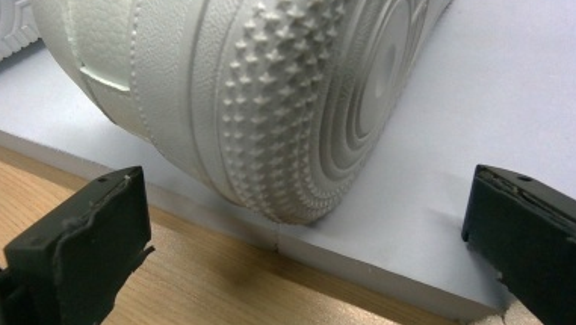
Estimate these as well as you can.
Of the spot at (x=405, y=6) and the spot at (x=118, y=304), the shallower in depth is the spot at (x=405, y=6).
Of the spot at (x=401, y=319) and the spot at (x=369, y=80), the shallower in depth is the spot at (x=369, y=80).
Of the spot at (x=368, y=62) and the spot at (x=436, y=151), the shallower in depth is the spot at (x=368, y=62).
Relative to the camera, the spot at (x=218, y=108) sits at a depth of 53 millimeters.
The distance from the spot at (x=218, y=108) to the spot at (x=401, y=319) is 89 millimeters.
